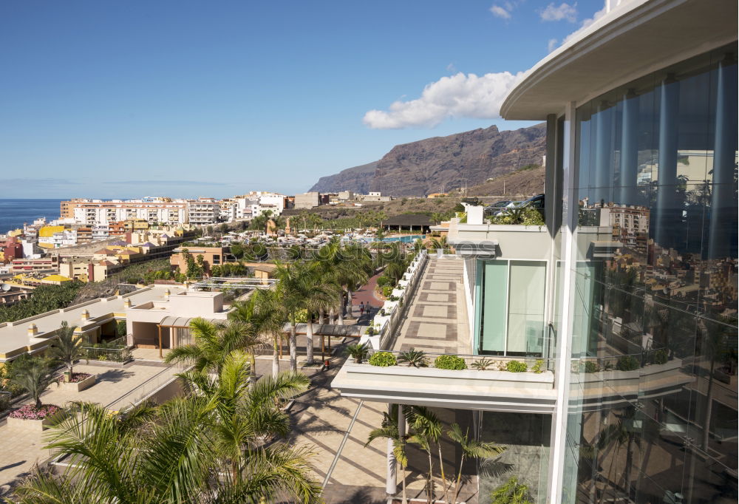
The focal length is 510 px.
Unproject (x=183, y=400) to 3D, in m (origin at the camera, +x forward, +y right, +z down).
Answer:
(6.84, -2.48, 1.99)

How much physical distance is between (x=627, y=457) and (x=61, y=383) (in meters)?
22.3

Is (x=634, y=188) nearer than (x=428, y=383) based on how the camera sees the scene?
Yes

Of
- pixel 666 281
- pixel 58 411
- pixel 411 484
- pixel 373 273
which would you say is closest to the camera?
pixel 666 281

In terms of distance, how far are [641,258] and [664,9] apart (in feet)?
9.10

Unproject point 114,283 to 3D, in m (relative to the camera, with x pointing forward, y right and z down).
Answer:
(54.28, -26.96, 3.33)

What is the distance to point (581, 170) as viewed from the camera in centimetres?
798

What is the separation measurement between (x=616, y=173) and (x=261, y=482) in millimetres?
5973

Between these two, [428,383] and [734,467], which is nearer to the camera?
[734,467]

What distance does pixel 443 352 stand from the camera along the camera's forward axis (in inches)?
381

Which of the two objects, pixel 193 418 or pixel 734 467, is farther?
pixel 193 418

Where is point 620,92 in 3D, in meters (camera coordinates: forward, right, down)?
(6.57, 3.22, -2.04)

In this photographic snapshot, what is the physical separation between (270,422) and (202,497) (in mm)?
2264

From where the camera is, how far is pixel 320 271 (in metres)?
23.5

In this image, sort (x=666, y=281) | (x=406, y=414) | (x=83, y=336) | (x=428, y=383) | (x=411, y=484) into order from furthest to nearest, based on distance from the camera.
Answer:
1. (x=83, y=336)
2. (x=411, y=484)
3. (x=406, y=414)
4. (x=428, y=383)
5. (x=666, y=281)

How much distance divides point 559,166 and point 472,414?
31.8ft

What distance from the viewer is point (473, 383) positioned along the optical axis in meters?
8.99

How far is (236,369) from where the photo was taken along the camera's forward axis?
7914 mm

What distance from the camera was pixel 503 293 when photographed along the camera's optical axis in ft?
34.6

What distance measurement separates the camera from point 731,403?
4.41 m

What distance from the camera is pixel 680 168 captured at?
17.0 feet

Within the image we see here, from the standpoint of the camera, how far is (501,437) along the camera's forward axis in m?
10.5

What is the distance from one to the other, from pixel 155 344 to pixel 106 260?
48.3 meters
